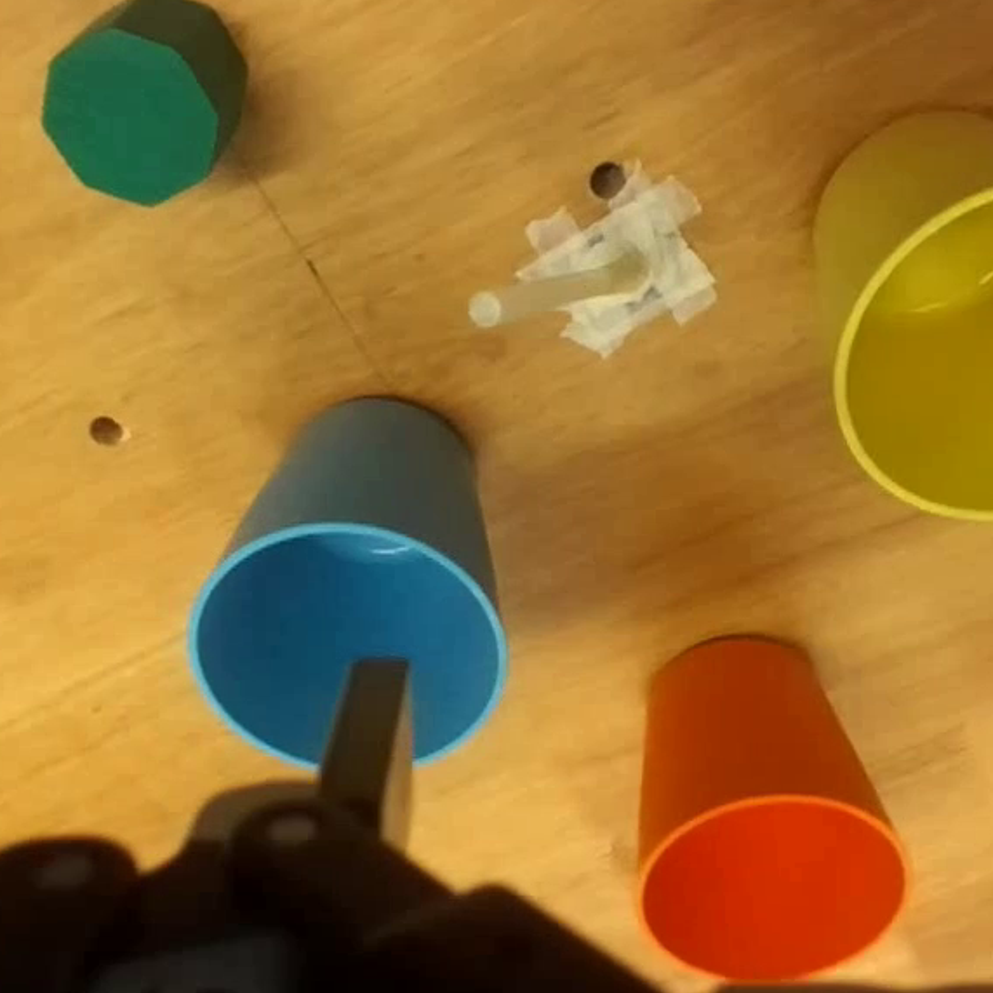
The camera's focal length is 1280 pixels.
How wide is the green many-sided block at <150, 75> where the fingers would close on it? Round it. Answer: 5 centimetres.
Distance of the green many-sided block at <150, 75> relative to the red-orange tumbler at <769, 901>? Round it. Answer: 28 centimetres.
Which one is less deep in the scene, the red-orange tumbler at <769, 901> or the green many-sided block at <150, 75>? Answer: The green many-sided block.
